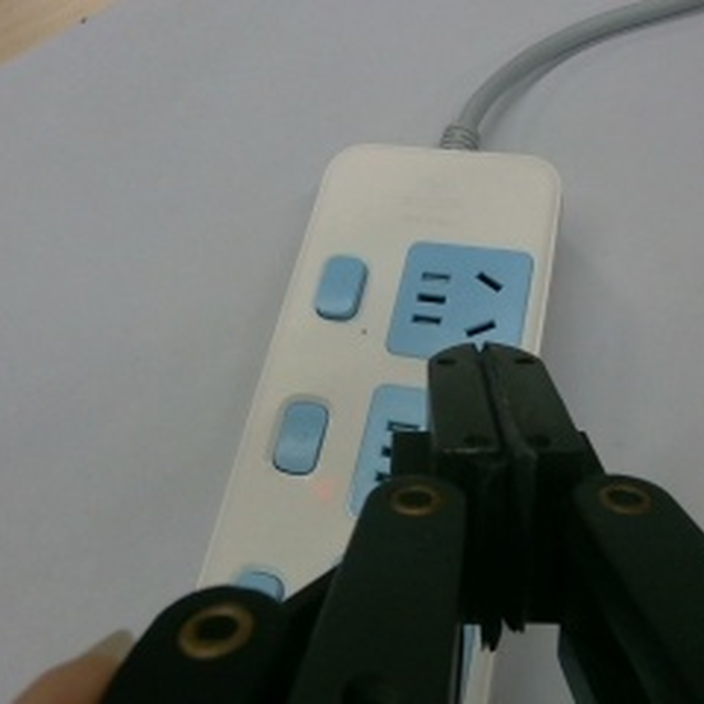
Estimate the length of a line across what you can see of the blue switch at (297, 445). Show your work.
True size ≈ 1.9 cm
Edges: (291, 474), (309, 400)
Apparent size = sqrt((309 - 291)^2 + (474 - 400)^2) = 76 px
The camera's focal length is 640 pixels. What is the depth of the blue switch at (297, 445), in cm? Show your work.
Depth = focal length * true size / apparent size = 640 * 1.9 / 76 = 16.0 cm
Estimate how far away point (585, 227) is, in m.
0.20
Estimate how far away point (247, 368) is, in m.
0.20
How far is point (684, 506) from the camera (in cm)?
16.8
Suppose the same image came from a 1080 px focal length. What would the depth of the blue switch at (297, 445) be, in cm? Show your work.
Depth = focal length * true size / apparent size = 1080 * 1.9 / 76 = 27.0 cm
